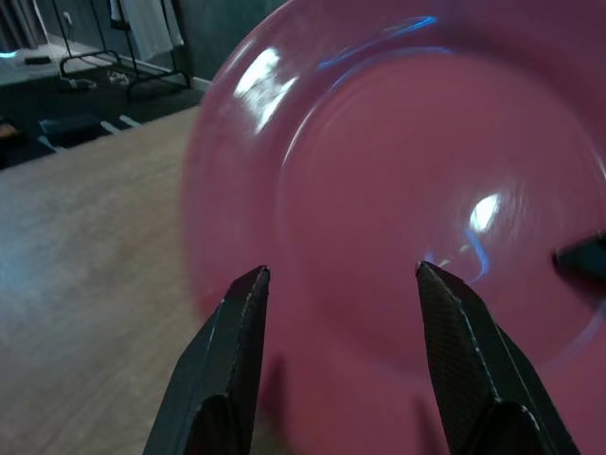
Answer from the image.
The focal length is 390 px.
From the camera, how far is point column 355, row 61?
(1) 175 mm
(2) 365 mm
(1) 175 mm
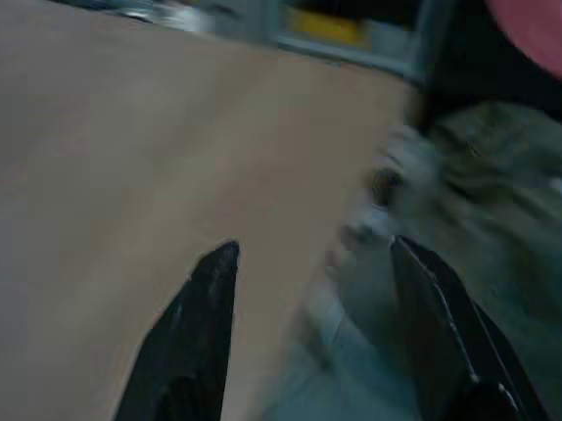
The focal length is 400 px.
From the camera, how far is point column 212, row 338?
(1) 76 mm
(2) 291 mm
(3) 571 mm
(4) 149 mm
(1) 76 mm
